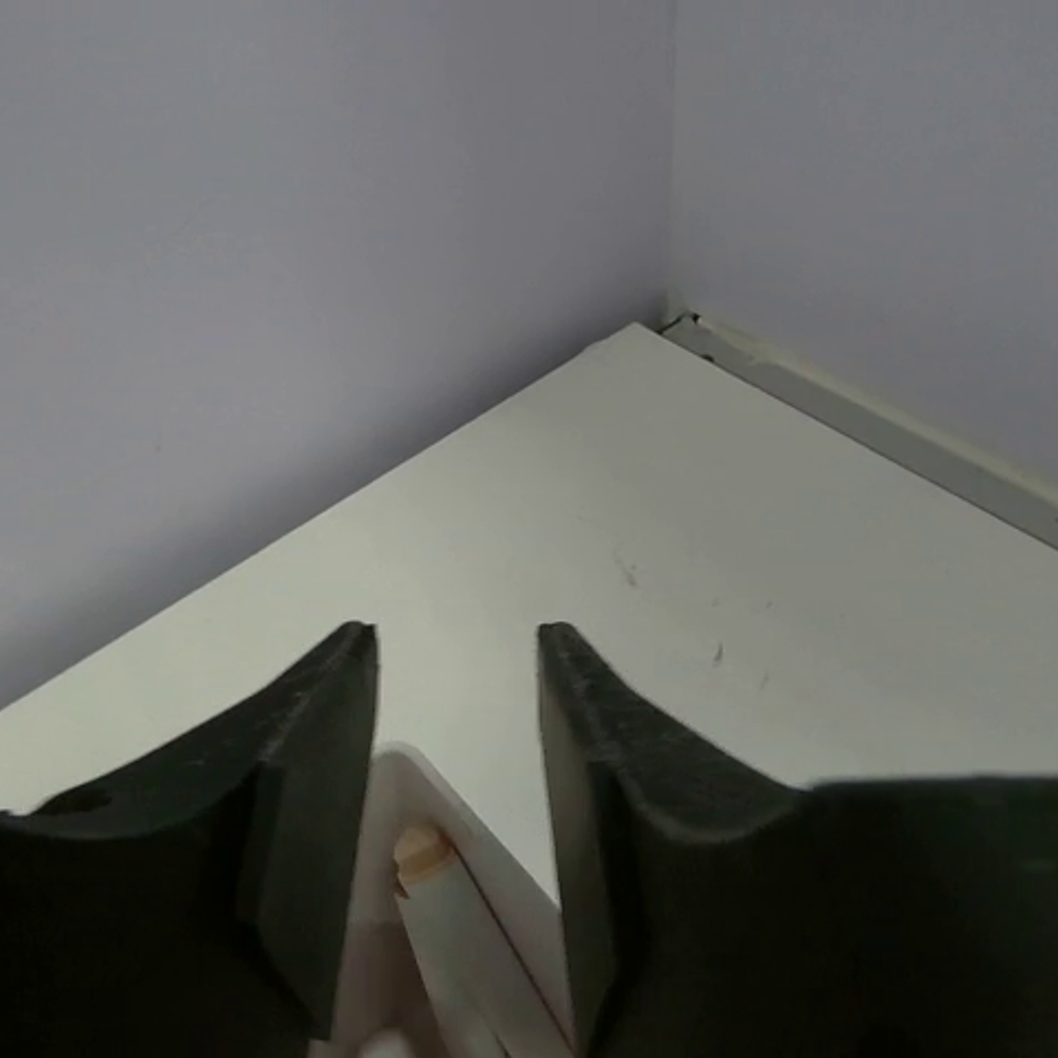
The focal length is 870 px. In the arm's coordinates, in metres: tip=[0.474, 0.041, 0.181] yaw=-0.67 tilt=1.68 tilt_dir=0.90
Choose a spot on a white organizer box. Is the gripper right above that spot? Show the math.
White organizer box: pixel (415, 776)
Spot straight below the gripper: (514, 970)
Error right in the image ≈ -0.012 m
Error up in the image ≈ -0.002 m
Image right, in the arm's axes = (cos(yaw), sin(yaw)) = (cos(-0.67), sin(-0.67)) = (0.784, -0.621)
Image up, in the arm's axes = (-sin(yaw), cos(yaw)) = (0.621, 0.784)
Move = error right * image right + error up * image up = -0.012 * (0.784, -0.621) + (-0.002) * (0.621, 0.784) = (-0.011, 0.006) m
Target = tip + move = (0.474, 0.041) + (-0.011, 0.006) = (0.463, 0.047) m
Distance to move = sqrt((-0.011)^2 + 0.006^2) = 0.013 m
Lined up (within 0.02 m)? 0.013 < 0.02, so yes
